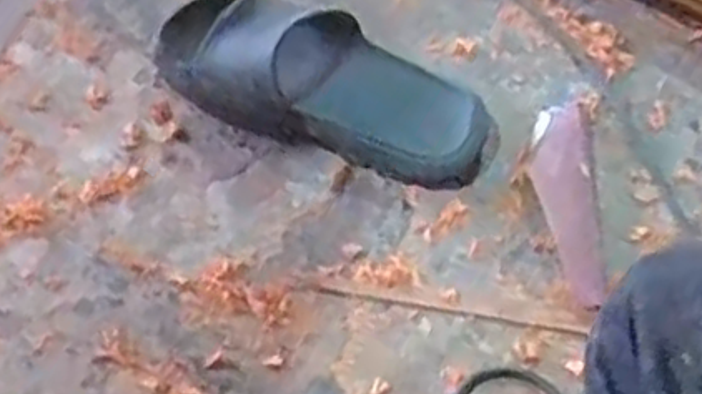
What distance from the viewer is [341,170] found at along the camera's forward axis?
0.746 m

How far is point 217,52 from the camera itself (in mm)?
732

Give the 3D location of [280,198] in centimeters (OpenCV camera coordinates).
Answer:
(-5.0, 0.1, 73.5)

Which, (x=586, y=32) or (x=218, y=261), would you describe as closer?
(x=218, y=261)

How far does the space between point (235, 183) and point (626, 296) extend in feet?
0.992

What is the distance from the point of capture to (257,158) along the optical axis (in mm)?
752

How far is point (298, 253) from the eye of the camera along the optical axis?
28.07 inches

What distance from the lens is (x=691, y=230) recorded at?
718 millimetres

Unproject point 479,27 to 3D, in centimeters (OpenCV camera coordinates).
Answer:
(10.4, -13.7, 82.1)

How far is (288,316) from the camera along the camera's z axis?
0.686 metres

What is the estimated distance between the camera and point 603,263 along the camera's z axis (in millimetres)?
701

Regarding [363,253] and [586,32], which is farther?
[586,32]

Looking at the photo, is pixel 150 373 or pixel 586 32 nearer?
pixel 150 373

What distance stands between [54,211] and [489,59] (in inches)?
13.63

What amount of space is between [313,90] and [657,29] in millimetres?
292

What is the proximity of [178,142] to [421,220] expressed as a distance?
187 millimetres

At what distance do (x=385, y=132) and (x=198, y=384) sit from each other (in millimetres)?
216

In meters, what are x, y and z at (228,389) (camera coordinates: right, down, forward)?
(-0.077, 0.122, 0.660)

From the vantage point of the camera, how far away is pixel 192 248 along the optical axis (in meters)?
0.711

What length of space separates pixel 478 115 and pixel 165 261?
240 millimetres

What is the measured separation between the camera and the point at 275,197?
2.419 ft
